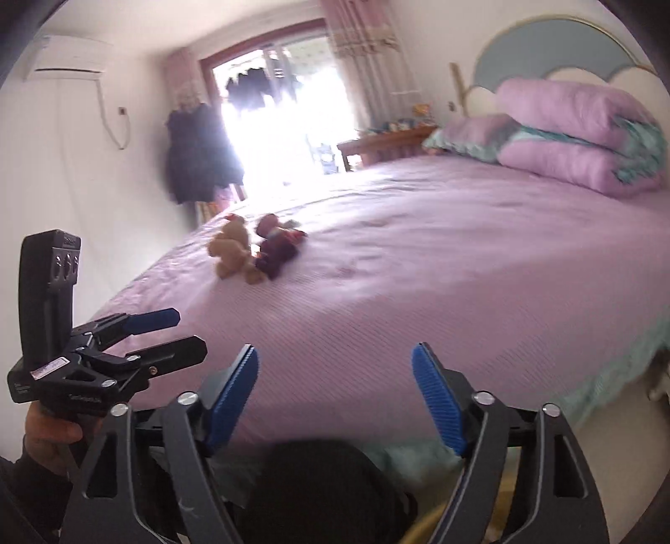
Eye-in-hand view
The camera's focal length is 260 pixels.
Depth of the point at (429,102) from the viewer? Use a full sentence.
The camera is separated from the point at (429,102) by 2016 mm.
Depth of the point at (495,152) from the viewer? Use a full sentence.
The camera is separated from the point at (495,152) by 848 mm.
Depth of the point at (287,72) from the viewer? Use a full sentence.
The camera is separated from the point at (287,72) by 2109 mm.
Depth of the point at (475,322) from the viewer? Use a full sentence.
The camera is separated from the point at (475,322) by 224 mm.
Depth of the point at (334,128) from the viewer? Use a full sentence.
The camera is separated from the point at (334,128) by 2457 mm.
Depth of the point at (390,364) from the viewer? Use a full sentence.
The camera is separated from the point at (390,364) by 221 mm.
